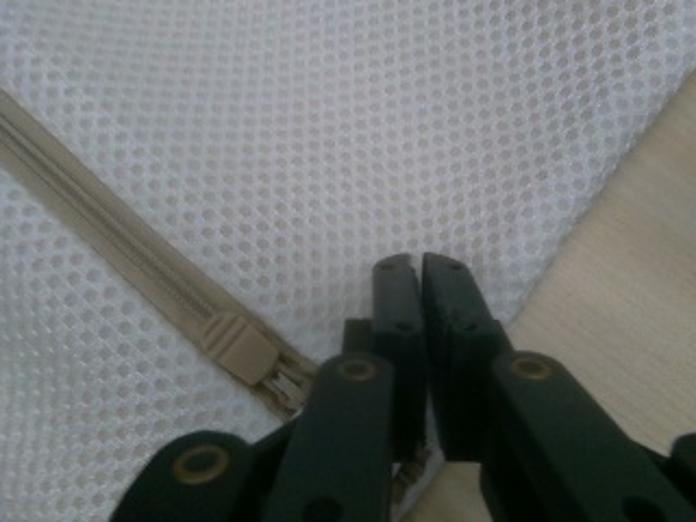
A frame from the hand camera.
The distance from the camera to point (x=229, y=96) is 12.3 cm.
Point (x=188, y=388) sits 9.6 cm from the camera.
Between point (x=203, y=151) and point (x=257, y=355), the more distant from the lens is point (x=203, y=151).
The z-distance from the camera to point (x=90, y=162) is 10.4 cm.
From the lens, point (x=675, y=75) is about 11.1 cm away.
